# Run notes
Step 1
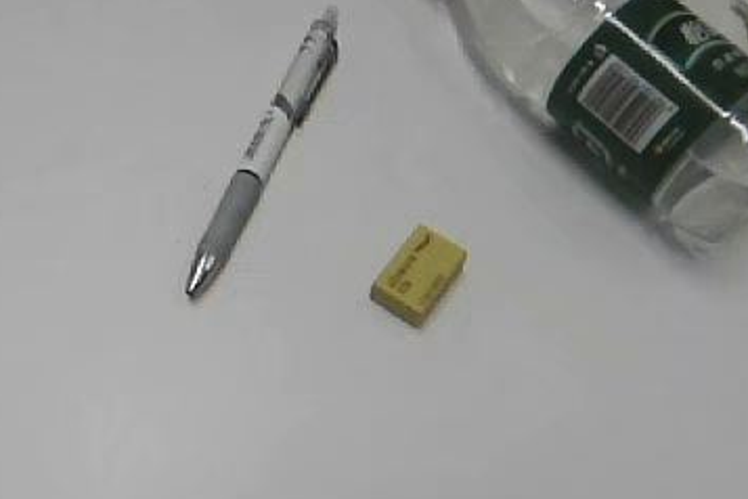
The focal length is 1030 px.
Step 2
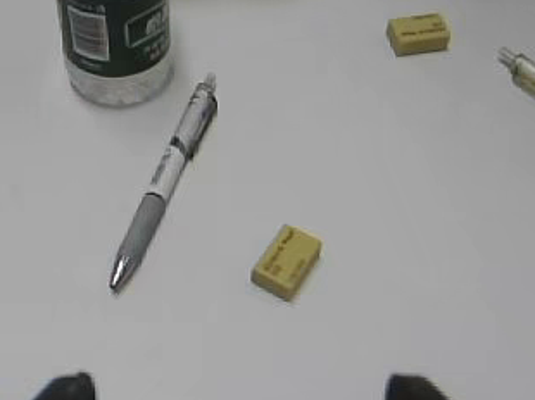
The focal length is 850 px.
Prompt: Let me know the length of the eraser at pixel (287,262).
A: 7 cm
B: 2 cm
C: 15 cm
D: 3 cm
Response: D

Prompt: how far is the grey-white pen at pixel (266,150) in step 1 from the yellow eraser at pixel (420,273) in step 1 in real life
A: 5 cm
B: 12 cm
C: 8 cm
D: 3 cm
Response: C

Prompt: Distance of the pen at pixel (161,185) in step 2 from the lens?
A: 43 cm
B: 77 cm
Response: A

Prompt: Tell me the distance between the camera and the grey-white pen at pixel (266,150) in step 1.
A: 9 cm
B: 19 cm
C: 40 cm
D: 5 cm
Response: C

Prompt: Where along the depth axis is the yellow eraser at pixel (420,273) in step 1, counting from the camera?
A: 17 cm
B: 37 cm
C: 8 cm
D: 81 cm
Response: B

